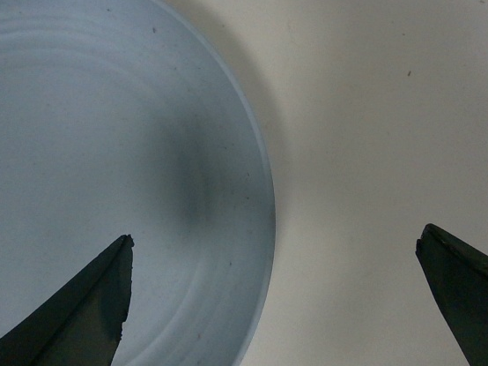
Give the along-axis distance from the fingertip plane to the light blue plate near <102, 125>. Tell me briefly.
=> 7.8 centimetres in the pointing direction.
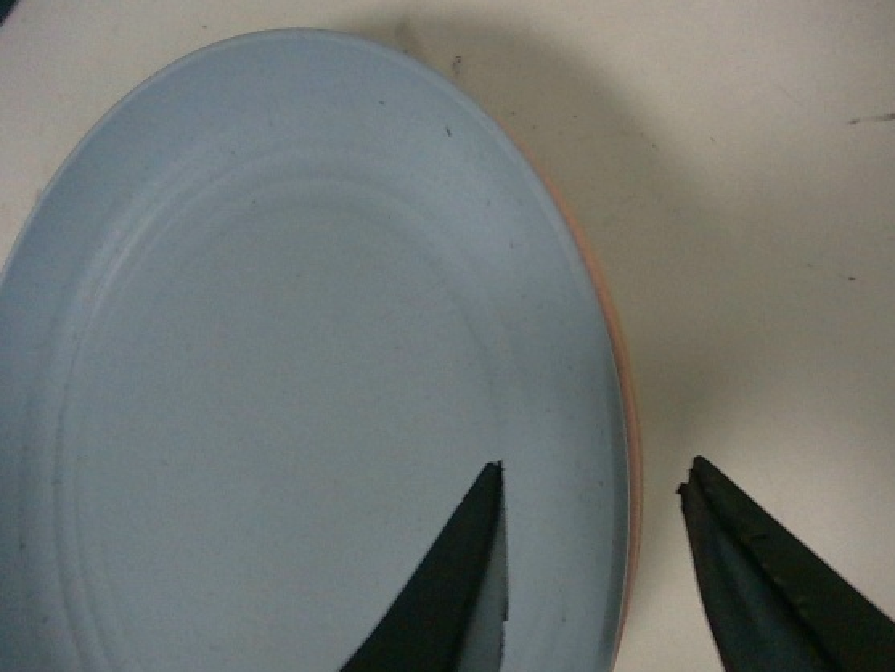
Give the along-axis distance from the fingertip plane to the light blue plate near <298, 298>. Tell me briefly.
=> 9.4 centimetres in the pointing direction.
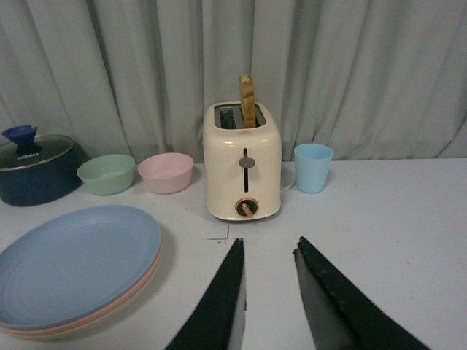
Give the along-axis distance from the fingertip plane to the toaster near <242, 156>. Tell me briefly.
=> 32.8 centimetres in the pointing direction.
